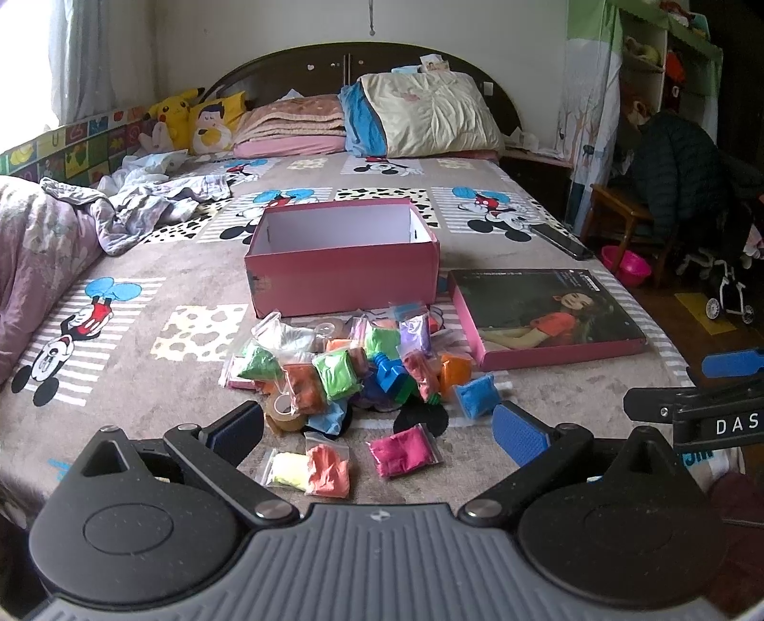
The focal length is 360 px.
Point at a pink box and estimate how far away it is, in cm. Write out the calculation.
Pixel: (338, 255)
Endpoints: (245, 264), (439, 248)
Size in pixels = √((439 − 245)² + (264 − 248)²) = 195 px
Real size ≈ 27.3 cm
Depth = focal length × real size ÷ size in pixels = 360 × 27.3 ÷ 195 = 50.4 cm
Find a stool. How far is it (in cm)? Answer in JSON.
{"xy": [614, 199], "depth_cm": 141.2}
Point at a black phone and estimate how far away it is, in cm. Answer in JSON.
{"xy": [571, 246], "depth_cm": 73.1}
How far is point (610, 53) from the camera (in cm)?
115.5
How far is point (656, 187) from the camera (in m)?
1.260
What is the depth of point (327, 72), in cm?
160.4
